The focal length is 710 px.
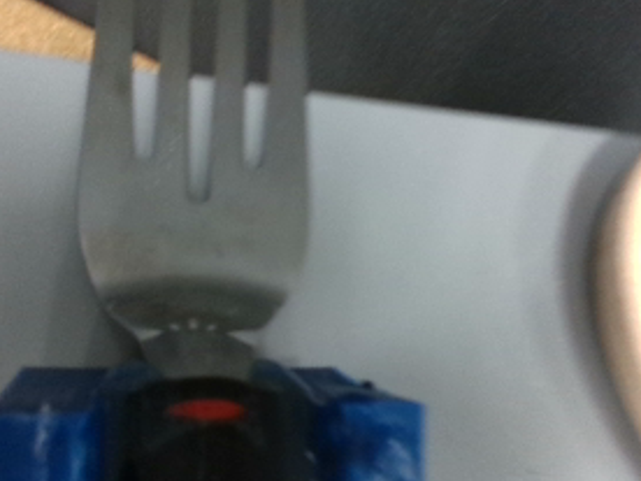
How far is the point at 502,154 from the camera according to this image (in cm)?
15.4

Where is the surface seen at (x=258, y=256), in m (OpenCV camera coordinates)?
(-0.011, 0.003, 0.129)

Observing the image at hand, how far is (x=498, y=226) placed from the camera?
0.485 feet

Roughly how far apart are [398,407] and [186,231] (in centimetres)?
5.9

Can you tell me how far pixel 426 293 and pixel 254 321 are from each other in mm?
36

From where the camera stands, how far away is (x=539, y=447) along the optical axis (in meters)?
0.14

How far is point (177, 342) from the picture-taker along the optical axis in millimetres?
111

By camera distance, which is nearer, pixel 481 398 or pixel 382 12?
pixel 481 398

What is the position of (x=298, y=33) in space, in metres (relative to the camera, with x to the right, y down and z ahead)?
(-0.005, -0.043, 0.148)

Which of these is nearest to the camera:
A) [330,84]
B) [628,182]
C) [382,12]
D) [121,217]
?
[121,217]

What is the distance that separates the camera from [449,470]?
0.429 feet

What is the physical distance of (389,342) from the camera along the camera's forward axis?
0.442ft

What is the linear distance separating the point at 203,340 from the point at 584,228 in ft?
0.29

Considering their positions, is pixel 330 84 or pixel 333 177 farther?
pixel 330 84

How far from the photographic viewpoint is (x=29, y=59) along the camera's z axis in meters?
0.13

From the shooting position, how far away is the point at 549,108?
0.35 meters

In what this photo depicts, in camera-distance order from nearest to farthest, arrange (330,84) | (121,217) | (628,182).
(121,217)
(628,182)
(330,84)

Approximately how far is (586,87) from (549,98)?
19 millimetres

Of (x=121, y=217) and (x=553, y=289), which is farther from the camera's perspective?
(x=553, y=289)

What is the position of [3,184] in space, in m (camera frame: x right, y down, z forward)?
(-0.054, -0.010, 0.122)

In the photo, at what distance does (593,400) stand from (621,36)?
207 millimetres

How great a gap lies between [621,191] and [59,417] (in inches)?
4.59

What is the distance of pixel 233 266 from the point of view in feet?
0.41
